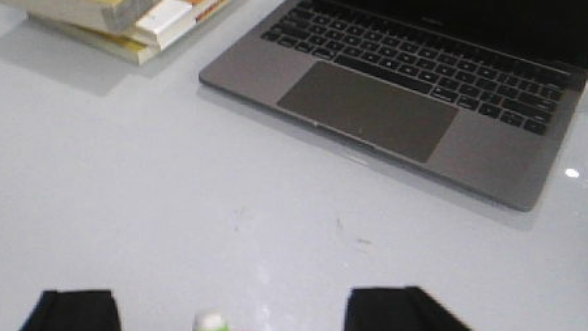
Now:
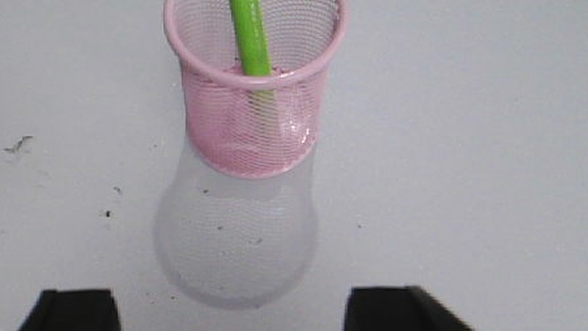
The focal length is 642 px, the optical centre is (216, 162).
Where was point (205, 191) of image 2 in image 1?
out of view
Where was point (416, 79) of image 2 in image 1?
out of view
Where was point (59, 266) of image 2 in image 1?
out of view
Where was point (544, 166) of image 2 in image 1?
out of view
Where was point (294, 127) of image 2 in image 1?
out of view
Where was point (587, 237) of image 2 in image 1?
out of view
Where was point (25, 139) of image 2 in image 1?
out of view
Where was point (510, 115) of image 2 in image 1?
out of view
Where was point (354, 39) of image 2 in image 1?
out of view
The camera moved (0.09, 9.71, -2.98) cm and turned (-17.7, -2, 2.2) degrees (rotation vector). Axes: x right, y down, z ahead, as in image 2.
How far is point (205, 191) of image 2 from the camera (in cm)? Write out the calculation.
Match in image 1: out of view, so can't triangulate
Depth ≈ 37.7 cm
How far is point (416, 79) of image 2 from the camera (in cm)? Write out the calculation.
Match in image 1: out of view, so can't triangulate
Depth ≈ 41.1 cm
